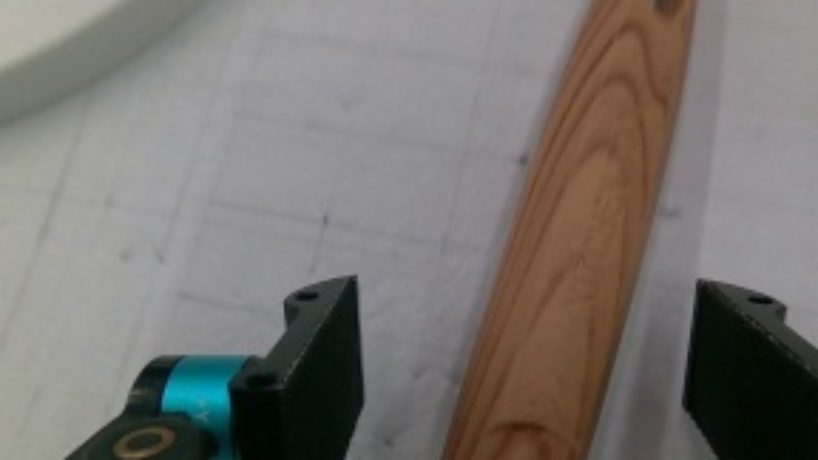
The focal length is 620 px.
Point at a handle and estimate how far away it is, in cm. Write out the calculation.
Position in the image: (575, 279)
Opposite edges: (511, 226), (640, 261)
Apparent span = √((640 − 511)² + (261 − 226)²) = 134 px
Real span ≈ 2.2 cm
Distance = focal length × real span ÷ apparent span = 620 × 2.2 ÷ 134 = 10.2 cm
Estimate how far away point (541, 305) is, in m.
0.094
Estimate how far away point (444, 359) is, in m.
0.114
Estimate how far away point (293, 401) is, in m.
0.065
